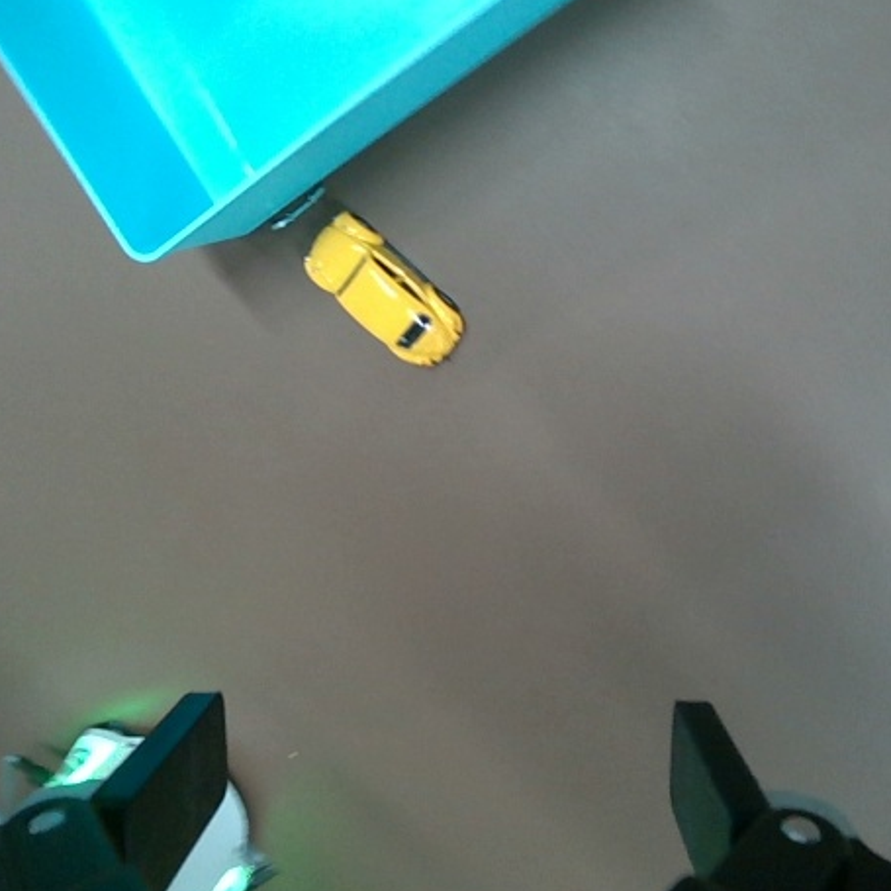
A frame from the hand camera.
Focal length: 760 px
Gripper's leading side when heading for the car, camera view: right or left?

Left.

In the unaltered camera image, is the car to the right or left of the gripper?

Left.

